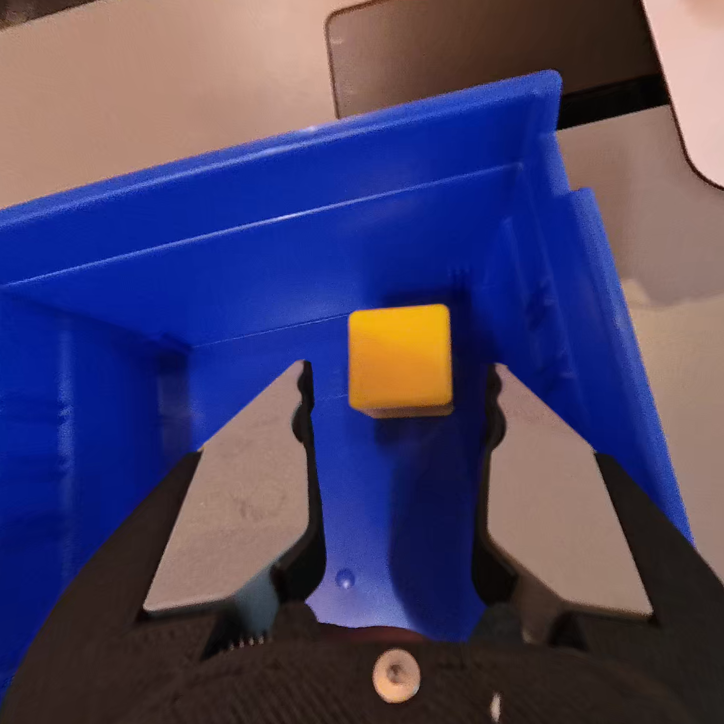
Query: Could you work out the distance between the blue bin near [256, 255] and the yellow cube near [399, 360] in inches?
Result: 2.7 inches
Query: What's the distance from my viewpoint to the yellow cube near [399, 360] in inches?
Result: 6.2 inches
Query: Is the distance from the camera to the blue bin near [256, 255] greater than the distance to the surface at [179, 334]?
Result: No
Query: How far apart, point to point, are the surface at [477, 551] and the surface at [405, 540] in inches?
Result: 4.7 inches
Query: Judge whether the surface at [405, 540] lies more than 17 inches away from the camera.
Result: No
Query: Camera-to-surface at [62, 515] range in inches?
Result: 6.5 inches
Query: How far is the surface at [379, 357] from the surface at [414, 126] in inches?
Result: 3.1 inches
